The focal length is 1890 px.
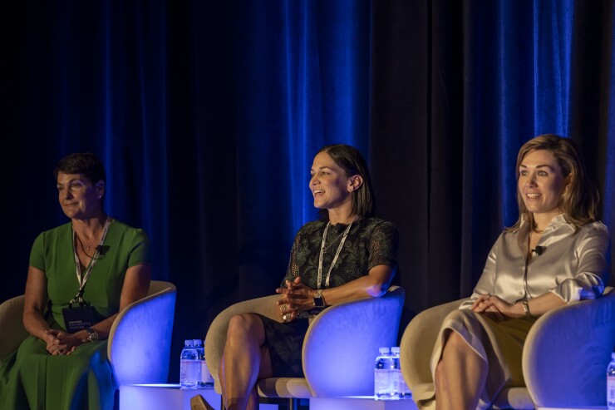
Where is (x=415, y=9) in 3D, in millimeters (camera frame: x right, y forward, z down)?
(498, 8742, -904)

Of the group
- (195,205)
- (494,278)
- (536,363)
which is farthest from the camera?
(195,205)

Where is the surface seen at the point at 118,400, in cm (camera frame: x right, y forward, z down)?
(-96, 955, 99)

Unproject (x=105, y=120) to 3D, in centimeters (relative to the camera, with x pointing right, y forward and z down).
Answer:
(-123, 1146, -51)

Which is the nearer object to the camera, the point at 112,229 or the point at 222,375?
the point at 222,375

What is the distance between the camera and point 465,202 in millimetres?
8180

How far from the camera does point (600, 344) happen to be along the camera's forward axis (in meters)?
6.41

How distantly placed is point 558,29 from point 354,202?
3.85 ft

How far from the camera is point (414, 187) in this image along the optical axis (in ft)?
28.6

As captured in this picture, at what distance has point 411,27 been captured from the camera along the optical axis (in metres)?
8.77

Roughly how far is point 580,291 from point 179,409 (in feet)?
7.77

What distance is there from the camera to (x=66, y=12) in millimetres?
11578

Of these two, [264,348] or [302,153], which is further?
[302,153]

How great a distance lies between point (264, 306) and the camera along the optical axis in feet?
27.8

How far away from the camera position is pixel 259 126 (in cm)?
998

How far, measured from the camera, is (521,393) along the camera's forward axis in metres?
6.19

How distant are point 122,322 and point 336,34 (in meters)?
2.18

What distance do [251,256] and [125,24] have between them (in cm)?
208

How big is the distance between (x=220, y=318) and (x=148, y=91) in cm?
317

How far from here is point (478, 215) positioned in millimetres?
8305

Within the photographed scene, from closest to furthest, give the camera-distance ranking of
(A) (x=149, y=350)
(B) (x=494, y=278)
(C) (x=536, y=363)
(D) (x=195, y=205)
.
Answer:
1. (C) (x=536, y=363)
2. (B) (x=494, y=278)
3. (A) (x=149, y=350)
4. (D) (x=195, y=205)

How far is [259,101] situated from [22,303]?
66.6 inches
